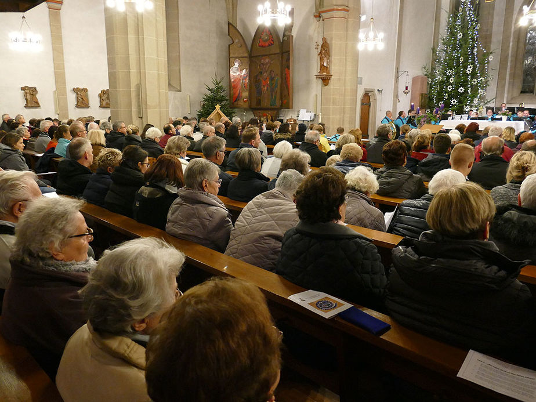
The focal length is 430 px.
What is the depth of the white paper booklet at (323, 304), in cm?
215.4
